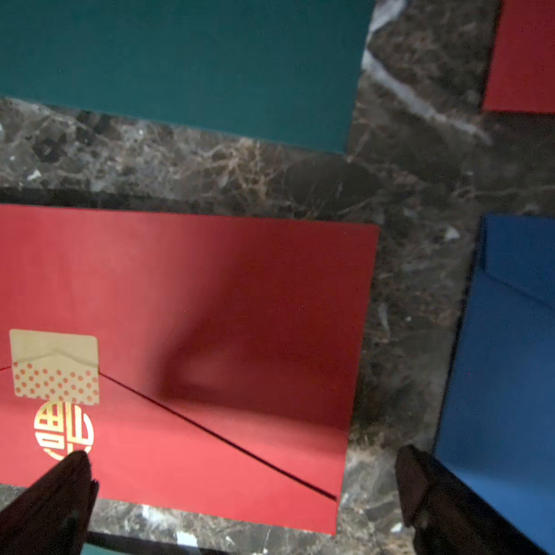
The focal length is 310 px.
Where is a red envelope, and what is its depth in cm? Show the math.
Pixel: (222, 307)
Edges: (56, 456), (91, 210)
Apparent span = √((91 - 56)² + (456 - 210)²) = 248 px
Real span ≈ 9.4 cm
Depth = focal length · real span / apparent span = 310 · 9.4 / 248 = 11.8 cm
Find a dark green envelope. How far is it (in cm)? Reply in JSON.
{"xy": [250, 68], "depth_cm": 9.6}
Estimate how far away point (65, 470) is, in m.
0.081
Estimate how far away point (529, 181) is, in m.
0.093
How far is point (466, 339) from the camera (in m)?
0.102
